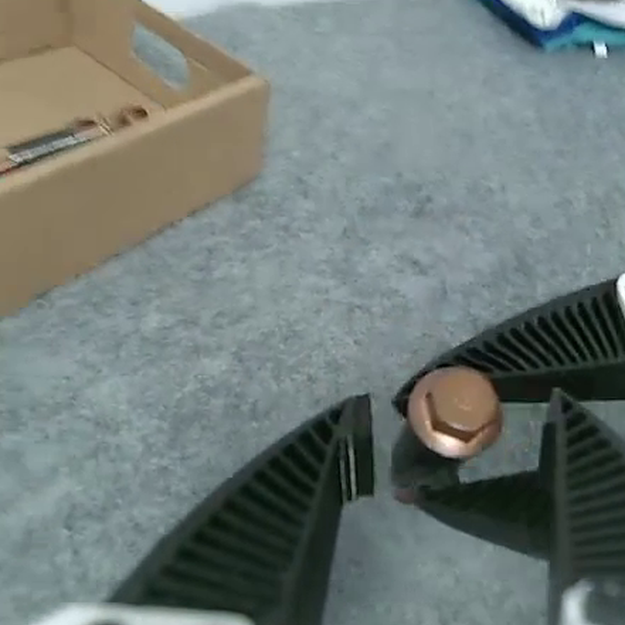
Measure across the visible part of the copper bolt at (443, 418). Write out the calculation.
Real span ≈ 1.8 cm
Edge pixels: (414, 431), (497, 394)
Span in pixels = √((497 − 414)² + (431 − 394)²) = 91 px
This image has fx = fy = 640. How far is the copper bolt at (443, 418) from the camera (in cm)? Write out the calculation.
Depth = focal length × real span ÷ span in pixels = 640 × 1.8 ÷ 91 = 12.7 cm
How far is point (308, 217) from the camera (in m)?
0.310
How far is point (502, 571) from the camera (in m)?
0.257
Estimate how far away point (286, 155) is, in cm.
32.5
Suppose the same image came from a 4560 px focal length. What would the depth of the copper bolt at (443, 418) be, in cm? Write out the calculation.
Depth = focal length × real span ÷ span in pixels = 4560 × 1.8 ÷ 91 = 90.2 cm
